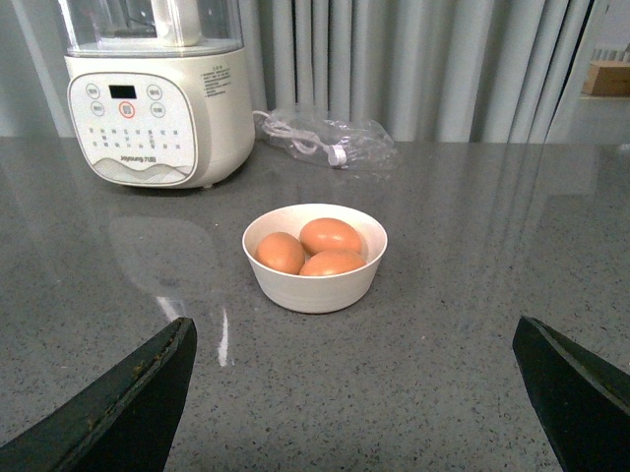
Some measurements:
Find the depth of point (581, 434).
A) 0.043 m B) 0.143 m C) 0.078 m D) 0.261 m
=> C
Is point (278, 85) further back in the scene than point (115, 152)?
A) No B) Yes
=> B
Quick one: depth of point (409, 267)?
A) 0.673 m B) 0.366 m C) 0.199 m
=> B
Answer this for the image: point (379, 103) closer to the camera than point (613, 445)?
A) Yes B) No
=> B
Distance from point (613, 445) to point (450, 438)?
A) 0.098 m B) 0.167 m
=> B
